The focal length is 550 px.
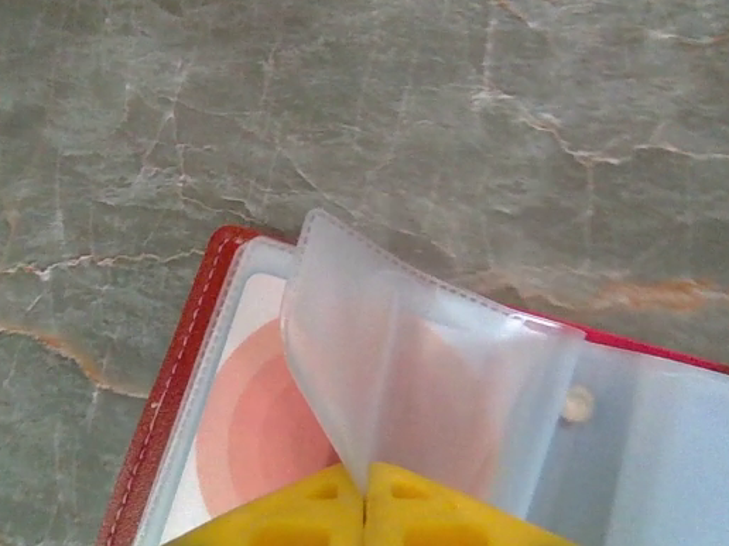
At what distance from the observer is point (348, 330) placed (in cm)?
11.0

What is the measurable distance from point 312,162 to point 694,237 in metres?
0.081

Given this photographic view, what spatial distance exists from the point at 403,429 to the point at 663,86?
89 millimetres

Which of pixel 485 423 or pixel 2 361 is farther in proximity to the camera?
pixel 2 361

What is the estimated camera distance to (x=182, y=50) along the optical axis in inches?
5.39

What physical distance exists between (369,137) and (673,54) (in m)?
0.067

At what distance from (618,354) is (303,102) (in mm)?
87

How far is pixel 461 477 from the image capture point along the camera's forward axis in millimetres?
102

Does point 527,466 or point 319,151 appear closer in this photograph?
point 527,466

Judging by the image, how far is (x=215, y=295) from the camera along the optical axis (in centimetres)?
11.9

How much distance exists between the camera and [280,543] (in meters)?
0.071

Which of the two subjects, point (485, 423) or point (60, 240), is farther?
point (60, 240)

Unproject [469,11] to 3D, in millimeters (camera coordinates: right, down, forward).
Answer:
(24, -60, 127)

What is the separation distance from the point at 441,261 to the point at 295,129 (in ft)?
0.150

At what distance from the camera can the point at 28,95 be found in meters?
0.141

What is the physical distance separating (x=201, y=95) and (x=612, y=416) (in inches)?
4.49

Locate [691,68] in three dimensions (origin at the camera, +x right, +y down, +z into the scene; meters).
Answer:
(0.069, -0.043, 0.116)

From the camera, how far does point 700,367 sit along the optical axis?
10.2cm

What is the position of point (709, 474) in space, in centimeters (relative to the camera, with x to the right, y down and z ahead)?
(5.9, 3.4, 9.2)

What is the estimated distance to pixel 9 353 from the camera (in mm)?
126

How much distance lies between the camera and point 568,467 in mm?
99
